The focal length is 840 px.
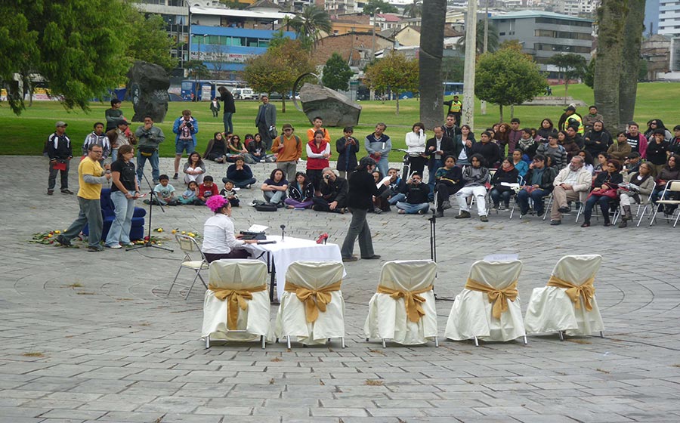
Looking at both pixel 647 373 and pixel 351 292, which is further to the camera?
pixel 351 292

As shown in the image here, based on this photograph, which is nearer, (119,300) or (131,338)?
(131,338)

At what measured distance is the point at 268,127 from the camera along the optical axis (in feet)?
100

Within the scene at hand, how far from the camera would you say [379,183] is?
20781mm

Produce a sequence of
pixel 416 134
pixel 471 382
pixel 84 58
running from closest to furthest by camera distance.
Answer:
pixel 471 382
pixel 416 134
pixel 84 58

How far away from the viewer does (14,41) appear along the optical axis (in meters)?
27.6

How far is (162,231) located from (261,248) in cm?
582

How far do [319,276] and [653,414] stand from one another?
12.9ft

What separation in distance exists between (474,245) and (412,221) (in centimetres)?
294

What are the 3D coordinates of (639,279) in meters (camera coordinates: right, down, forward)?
(4.65, 1.06, 13.09)

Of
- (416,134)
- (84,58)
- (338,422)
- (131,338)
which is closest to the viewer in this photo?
(338,422)

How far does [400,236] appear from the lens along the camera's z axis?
17.5 meters

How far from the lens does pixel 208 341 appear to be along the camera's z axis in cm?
897

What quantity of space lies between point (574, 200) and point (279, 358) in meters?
11.9

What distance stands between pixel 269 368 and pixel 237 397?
1.21m

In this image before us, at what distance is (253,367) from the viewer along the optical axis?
8047 mm

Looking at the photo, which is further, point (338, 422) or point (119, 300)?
point (119, 300)

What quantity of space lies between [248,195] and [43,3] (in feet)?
39.2

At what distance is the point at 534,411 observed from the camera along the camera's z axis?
6.58 metres

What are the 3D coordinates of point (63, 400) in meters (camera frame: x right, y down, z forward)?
(-2.14, 1.46, 6.53)

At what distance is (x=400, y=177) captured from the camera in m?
22.1

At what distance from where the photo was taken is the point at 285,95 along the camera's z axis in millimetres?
73938

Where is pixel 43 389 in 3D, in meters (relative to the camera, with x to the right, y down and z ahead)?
(-2.41, 1.45, 6.86)
